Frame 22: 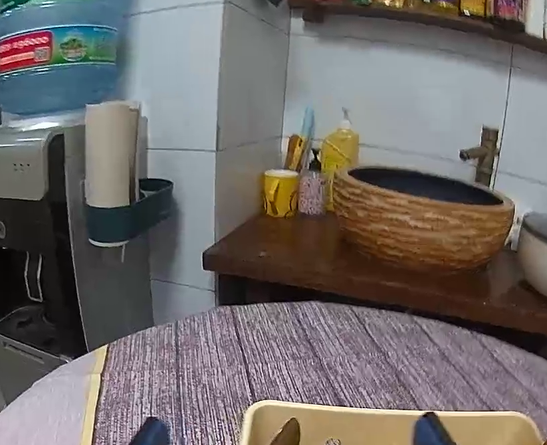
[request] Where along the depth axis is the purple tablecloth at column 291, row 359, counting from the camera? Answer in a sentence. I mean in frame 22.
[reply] The range from the camera to the purple tablecloth at column 291, row 359 is 44.6cm.
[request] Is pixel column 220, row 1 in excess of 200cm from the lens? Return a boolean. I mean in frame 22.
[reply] false
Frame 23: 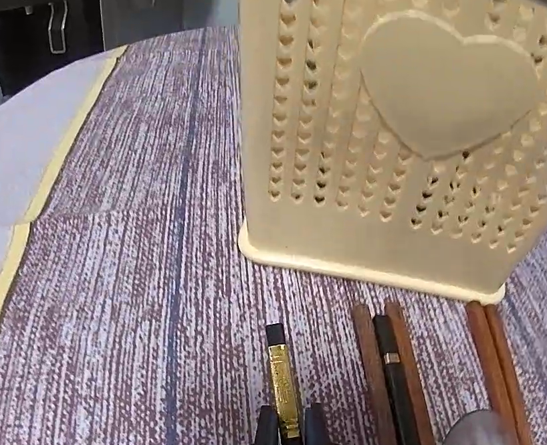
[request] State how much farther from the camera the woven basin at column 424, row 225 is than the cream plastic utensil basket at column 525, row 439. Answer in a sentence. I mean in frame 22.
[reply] Taking the cream plastic utensil basket at column 525, row 439 as the reference, the woven basin at column 424, row 225 is farther away by 50.5cm.
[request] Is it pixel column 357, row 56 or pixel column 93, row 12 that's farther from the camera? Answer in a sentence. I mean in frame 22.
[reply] Comparing pixel column 93, row 12 and pixel column 357, row 56, the more distant object is pixel column 357, row 56.
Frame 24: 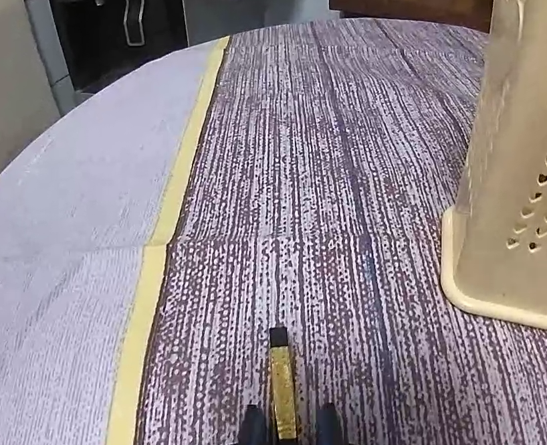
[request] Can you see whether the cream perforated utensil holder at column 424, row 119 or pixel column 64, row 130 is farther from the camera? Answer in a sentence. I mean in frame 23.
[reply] Checking the cream perforated utensil holder at column 424, row 119 against pixel column 64, row 130, the farther from the camera turns out to be pixel column 64, row 130.
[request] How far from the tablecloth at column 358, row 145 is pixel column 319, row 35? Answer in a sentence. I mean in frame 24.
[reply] The segment joining pixel column 319, row 35 and the tablecloth at column 358, row 145 has a length of 22.1cm.
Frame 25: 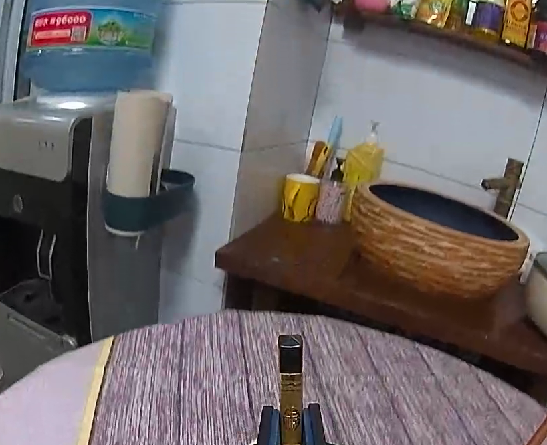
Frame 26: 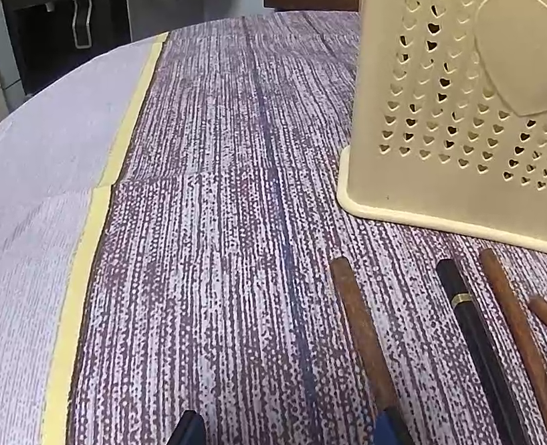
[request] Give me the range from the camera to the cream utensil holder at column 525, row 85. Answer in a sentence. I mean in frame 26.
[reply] The range from the camera to the cream utensil holder at column 525, row 85 is 12.8cm.
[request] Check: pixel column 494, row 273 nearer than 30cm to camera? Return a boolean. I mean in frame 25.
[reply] false
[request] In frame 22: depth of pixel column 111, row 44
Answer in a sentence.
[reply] The camera sees pixel column 111, row 44 at a depth of 68.5cm.
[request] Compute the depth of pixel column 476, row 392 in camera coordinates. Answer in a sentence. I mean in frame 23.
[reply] The range from the camera to pixel column 476, row 392 is 14.2cm.
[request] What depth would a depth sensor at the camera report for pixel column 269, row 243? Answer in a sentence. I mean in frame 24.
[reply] Pixel column 269, row 243 is at a depth of 17.3cm.
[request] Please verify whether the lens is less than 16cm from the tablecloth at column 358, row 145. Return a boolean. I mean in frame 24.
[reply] false
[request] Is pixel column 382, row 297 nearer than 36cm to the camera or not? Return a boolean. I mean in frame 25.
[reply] false
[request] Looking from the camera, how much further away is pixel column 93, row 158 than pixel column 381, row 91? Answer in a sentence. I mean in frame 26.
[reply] Depth-wise, pixel column 93, row 158 exceeds pixel column 381, row 91 by 8.4cm.
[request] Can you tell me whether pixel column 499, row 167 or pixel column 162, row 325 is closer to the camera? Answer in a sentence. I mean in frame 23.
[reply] For pixel column 499, row 167 versus pixel column 162, row 325, closer to the camera is pixel column 499, row 167.
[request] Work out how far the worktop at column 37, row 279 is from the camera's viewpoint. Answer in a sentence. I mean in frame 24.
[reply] Relative to the camera, the worktop at column 37, row 279 sits at a depth of 17.1cm.
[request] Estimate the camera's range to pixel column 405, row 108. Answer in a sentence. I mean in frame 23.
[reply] Along the camera's viewing axis, pixel column 405, row 108 is 12.3cm out.
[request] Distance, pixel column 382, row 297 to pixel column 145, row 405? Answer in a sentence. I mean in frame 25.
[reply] The vector from pixel column 382, row 297 to pixel column 145, row 405 has a length of 45.4cm.
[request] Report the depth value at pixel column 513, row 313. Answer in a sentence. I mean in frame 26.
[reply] Relative to the camera, pixel column 513, row 313 sits at a depth of 14.5cm.
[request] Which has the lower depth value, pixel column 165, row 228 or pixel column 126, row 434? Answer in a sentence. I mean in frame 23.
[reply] Checking pixel column 165, row 228 against pixel column 126, row 434, the one with less depth is pixel column 126, row 434.
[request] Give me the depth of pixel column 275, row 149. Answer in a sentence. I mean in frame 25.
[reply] Along the camera's viewing axis, pixel column 275, row 149 is 93.4cm out.
